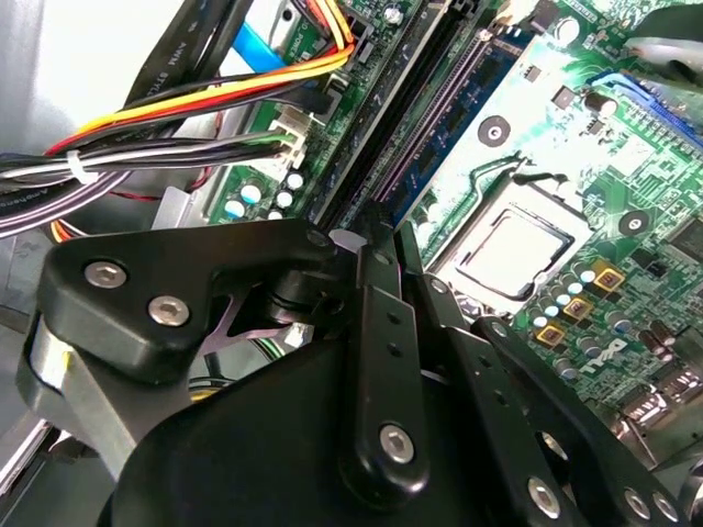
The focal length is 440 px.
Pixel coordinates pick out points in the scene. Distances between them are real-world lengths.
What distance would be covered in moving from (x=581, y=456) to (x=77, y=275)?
10.2 centimetres

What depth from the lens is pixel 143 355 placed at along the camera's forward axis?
0.067 metres

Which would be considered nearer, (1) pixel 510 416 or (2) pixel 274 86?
(1) pixel 510 416

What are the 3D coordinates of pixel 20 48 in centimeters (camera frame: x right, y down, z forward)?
(-12.7, -8.1, 16.5)

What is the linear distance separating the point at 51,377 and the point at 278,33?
125 mm

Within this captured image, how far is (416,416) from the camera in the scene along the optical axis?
0.071 m

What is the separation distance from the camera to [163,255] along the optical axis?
0.082m

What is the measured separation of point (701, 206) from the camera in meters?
0.176

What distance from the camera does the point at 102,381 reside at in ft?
0.220

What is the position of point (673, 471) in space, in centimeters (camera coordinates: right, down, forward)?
(13.6, 8.8, 18.0)

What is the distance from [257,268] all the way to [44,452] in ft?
0.457

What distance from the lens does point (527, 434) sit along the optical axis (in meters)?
0.078

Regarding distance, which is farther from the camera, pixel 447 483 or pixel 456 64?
pixel 456 64

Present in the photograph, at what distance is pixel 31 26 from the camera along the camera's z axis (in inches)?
6.35

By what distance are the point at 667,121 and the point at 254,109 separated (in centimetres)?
14.8

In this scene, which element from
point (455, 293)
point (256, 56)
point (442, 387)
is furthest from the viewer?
point (455, 293)

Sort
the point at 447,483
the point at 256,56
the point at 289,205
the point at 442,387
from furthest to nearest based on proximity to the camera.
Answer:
1. the point at 289,205
2. the point at 256,56
3. the point at 442,387
4. the point at 447,483

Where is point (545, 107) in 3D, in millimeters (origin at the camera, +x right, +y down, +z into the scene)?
(71, -56, 156)

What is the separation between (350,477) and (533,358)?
70 mm

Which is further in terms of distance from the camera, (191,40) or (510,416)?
(191,40)

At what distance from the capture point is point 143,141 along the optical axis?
11.5 cm

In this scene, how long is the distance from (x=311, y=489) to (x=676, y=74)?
0.474 feet

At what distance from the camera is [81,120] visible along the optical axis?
7.02 inches
